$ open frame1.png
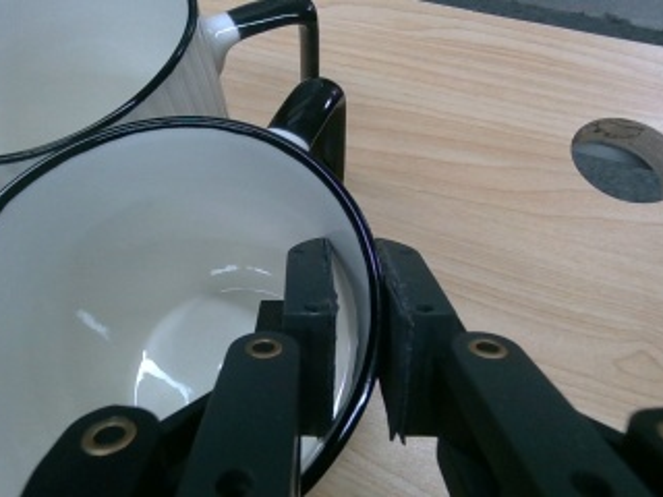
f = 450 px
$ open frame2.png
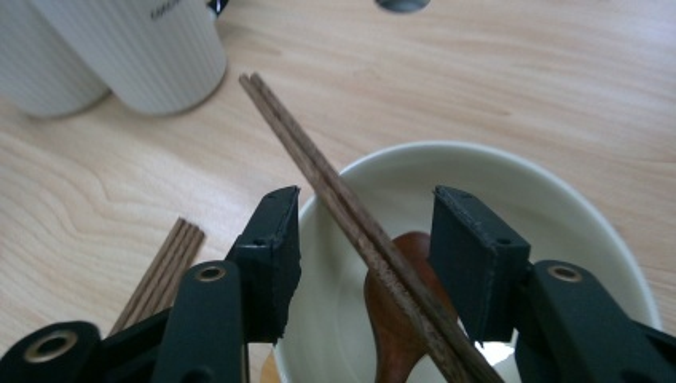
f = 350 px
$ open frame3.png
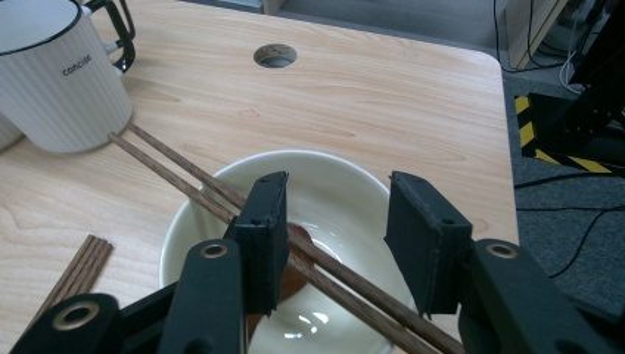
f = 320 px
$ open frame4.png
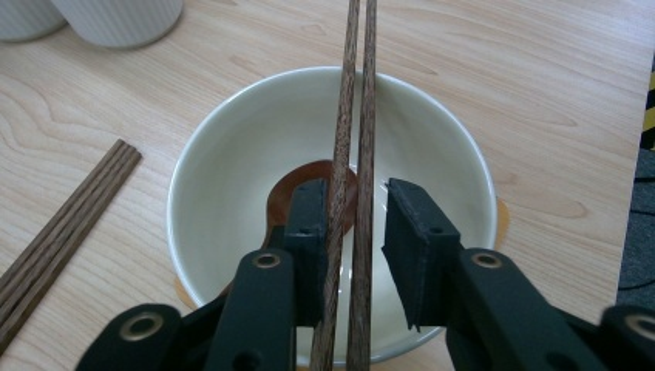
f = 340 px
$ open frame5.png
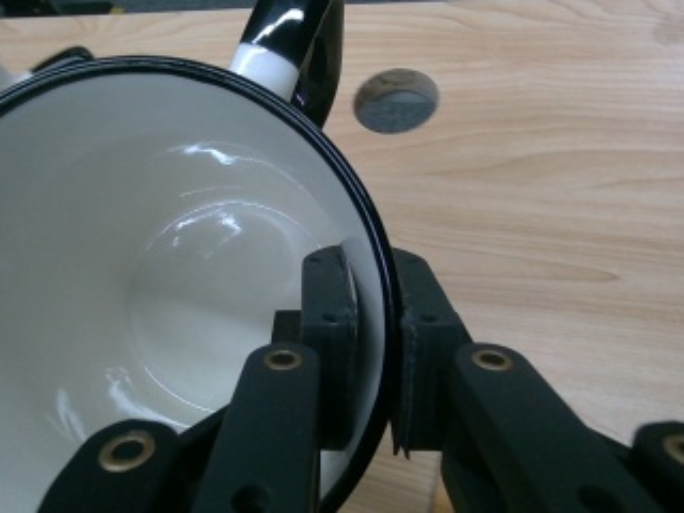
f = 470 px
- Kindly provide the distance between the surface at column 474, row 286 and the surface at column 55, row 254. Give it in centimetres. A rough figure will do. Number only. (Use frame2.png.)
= 24
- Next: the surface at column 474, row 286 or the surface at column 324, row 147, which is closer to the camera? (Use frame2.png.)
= surface at column 474, row 286
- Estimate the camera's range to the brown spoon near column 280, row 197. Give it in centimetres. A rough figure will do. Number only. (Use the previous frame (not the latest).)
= 15
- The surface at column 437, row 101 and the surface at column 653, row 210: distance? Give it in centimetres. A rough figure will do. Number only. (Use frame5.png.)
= 12
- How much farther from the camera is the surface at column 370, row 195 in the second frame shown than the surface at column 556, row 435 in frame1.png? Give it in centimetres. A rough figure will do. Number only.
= 10
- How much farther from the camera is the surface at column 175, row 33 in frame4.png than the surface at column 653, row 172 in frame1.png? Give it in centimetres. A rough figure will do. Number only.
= 5
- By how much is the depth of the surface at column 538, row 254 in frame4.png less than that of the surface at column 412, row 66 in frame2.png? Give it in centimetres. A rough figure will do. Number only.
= 8
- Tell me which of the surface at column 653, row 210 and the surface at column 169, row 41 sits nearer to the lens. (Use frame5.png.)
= surface at column 653, row 210
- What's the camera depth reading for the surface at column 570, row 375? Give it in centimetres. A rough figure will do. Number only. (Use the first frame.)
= 17
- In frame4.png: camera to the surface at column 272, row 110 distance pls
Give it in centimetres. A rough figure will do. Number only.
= 16
